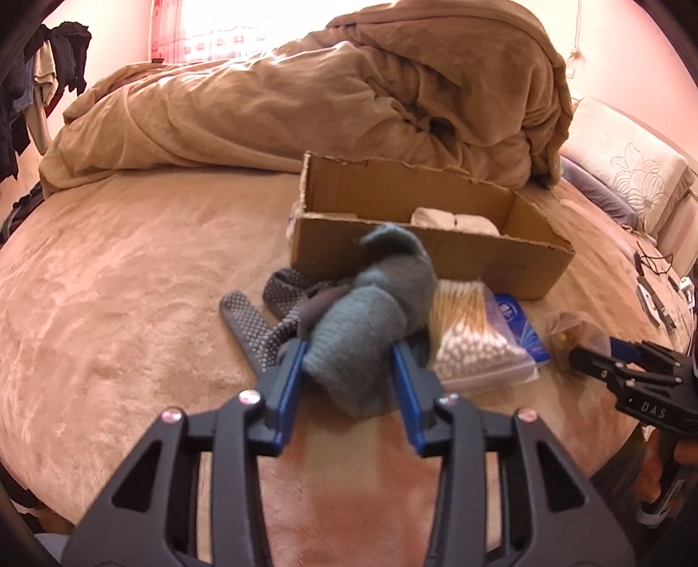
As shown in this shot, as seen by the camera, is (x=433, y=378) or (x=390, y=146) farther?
(x=390, y=146)

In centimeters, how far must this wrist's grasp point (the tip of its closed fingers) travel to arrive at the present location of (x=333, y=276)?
6.1

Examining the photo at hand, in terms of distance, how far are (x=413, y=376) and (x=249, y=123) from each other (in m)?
0.376

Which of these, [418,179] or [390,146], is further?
[390,146]

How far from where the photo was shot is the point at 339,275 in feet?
0.583

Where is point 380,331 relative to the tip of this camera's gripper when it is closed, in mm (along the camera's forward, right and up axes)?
(-18, 14, 14)

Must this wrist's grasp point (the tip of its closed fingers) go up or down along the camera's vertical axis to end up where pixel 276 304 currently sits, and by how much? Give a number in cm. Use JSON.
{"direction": "up", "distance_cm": 2.1}

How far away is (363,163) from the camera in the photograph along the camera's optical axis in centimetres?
24.2

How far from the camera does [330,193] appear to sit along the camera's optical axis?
0.257m

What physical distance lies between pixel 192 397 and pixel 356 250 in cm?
13.5

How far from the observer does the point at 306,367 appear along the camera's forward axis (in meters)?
0.100

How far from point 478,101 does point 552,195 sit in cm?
45.3

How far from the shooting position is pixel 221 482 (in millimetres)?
44

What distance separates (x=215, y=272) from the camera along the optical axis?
19.8 centimetres

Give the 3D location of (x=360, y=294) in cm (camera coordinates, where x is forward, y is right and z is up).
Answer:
(12.3, 0.6, -0.5)

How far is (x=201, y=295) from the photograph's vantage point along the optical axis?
0.180m

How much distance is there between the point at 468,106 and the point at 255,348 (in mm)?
432

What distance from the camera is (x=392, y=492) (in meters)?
0.113

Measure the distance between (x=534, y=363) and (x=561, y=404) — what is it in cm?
7.2

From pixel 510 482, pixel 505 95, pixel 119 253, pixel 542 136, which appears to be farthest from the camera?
pixel 542 136

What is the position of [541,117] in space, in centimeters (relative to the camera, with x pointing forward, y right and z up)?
(34.0, 37.6, 31.9)

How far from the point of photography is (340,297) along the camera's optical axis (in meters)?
0.131

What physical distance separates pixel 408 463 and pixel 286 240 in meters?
0.204

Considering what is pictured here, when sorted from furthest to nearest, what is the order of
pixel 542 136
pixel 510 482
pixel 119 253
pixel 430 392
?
pixel 542 136
pixel 119 253
pixel 430 392
pixel 510 482

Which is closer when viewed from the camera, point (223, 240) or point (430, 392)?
point (430, 392)

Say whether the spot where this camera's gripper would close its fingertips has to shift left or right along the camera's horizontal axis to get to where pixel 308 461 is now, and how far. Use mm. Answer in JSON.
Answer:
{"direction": "left", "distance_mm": 21}

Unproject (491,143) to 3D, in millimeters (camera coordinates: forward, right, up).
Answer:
(370, 250, 240)
